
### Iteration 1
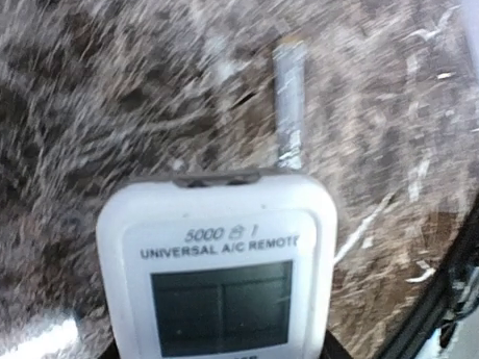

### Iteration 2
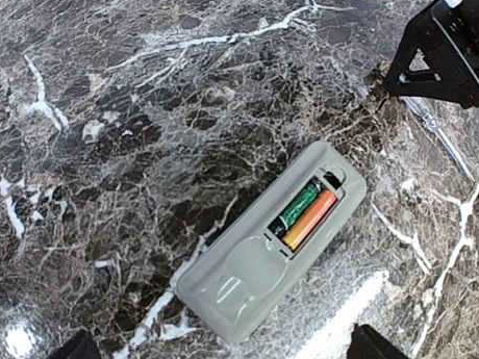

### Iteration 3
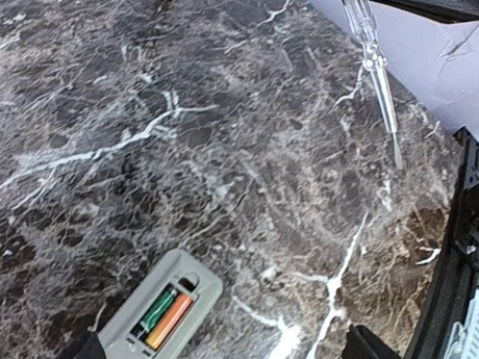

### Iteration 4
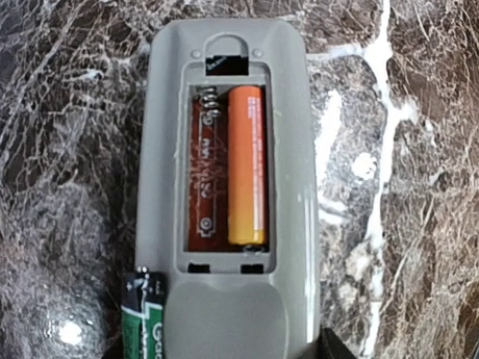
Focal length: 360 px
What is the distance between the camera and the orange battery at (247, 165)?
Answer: 8.3 cm.
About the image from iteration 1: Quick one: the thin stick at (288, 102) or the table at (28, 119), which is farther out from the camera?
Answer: The thin stick.
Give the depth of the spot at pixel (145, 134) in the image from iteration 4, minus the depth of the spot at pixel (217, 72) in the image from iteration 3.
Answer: -29.3 cm.
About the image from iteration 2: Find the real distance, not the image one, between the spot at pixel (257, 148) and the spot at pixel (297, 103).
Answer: 4.8 cm.
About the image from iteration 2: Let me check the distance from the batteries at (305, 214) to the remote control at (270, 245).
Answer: 3.0 cm.
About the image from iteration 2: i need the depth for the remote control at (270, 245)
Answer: 18.9 cm.
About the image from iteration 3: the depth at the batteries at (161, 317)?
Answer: 21.9 cm.
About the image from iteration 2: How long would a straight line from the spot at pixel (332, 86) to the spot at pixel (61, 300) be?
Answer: 23.6 cm.
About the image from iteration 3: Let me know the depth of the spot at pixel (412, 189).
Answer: 42.8 cm.
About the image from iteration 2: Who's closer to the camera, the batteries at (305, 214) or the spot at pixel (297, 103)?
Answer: The batteries at (305, 214).
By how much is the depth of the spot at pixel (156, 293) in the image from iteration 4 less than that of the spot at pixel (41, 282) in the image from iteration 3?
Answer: 13.6 cm.
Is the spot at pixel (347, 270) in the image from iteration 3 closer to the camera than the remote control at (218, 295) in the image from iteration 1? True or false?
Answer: False.
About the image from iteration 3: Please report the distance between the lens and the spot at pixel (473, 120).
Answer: 59.2 cm.
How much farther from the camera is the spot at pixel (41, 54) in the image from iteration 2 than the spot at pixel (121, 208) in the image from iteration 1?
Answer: 15.2 cm.
